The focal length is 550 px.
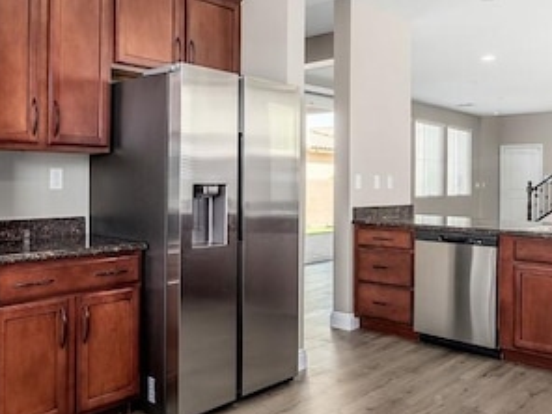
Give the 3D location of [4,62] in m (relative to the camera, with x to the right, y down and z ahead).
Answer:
(-1.31, -0.70, 2.55)

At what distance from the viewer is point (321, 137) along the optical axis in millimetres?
8183

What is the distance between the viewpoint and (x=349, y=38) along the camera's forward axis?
4736 millimetres

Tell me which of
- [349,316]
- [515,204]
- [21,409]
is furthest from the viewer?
[515,204]

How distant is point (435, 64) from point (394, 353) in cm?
457

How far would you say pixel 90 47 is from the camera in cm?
291

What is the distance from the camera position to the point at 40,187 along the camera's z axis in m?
3.10

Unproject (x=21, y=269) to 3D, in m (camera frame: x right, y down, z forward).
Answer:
(-1.15, 0.28, 2.44)

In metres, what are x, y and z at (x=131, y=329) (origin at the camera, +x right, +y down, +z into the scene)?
(-0.77, 0.64, 2.90)

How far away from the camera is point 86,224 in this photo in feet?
10.9

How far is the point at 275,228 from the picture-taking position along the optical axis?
130 inches

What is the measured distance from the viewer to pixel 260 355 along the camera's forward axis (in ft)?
10.6

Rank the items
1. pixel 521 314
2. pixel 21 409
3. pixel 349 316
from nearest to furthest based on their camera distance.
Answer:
pixel 21 409, pixel 521 314, pixel 349 316

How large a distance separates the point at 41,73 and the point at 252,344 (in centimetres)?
187

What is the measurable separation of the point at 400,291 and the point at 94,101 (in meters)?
2.86

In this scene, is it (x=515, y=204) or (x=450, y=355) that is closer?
(x=450, y=355)

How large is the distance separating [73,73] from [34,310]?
1.24 m

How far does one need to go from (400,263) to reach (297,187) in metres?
1.55

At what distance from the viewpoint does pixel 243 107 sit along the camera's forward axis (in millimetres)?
3051

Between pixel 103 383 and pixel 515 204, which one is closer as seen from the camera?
pixel 103 383

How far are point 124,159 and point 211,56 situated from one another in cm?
102

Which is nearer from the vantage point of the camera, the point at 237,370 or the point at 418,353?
the point at 237,370

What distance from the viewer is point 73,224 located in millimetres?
3252
